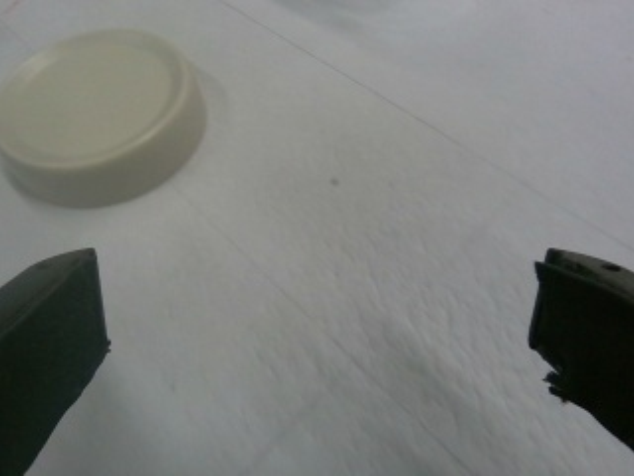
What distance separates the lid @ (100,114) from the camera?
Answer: Roughly 15.9 cm from the viewpoint.
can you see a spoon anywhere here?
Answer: no, no spoon in view
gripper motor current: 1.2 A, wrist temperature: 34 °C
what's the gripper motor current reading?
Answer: the gripper motor current is 1.2 A.
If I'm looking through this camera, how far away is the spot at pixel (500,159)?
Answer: 17.4 cm.
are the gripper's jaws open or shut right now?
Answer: the jaws are open with a gap between them.
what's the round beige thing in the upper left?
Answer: it looks like a plastic lid or cap.
